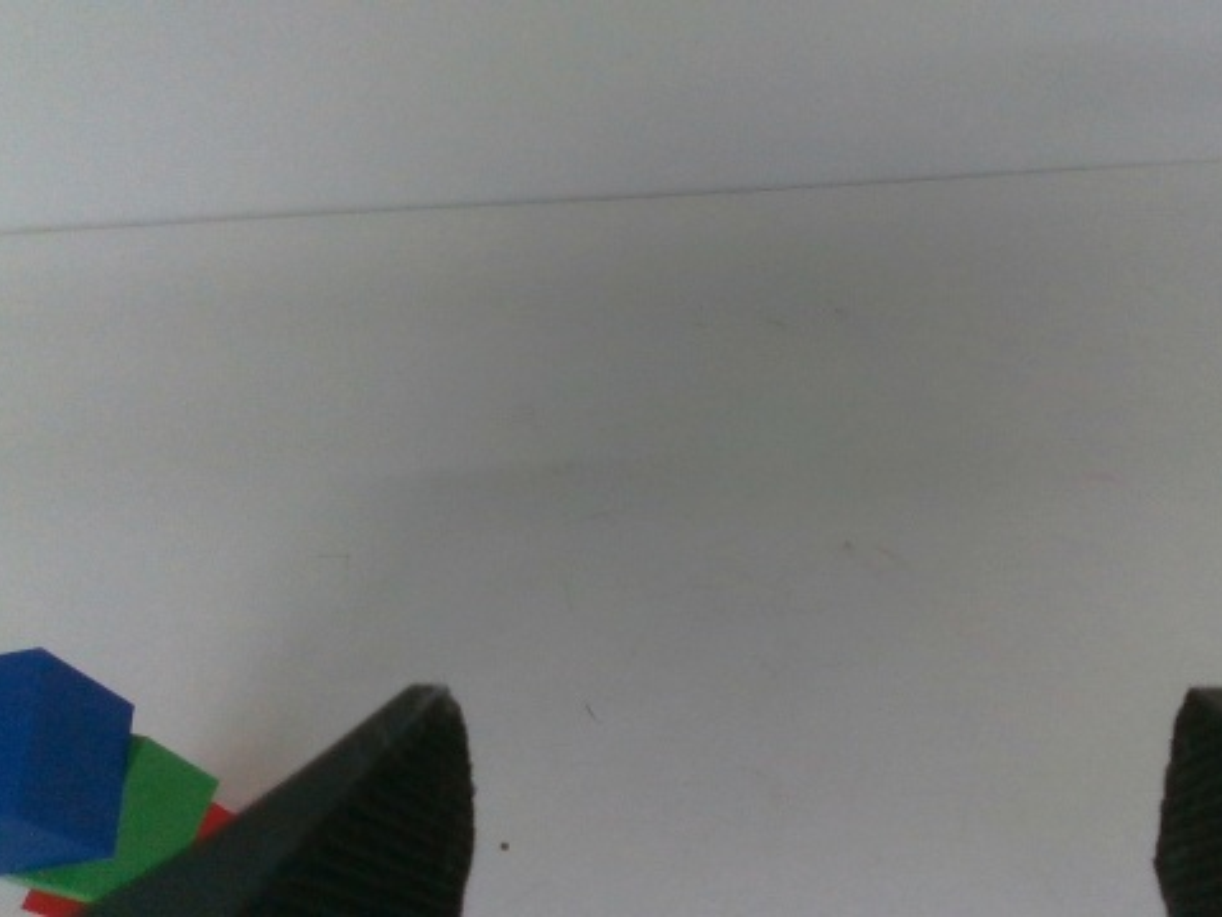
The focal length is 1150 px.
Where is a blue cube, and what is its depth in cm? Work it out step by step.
Position in the image: (34, 724)
Edges: (36, 650), (36, 867)
Size in the image = 867 - 650 = 217 px
True size ≈ 6.5 cm
Distance from the camera = focal length · true size / size in the image = 1150 · 6.5 / 217 = 34.4 cm
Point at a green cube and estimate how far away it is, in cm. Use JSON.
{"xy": [164, 785], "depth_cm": 38.4}
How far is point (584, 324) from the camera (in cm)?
59.4
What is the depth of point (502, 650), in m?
0.500
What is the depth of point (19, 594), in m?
0.534
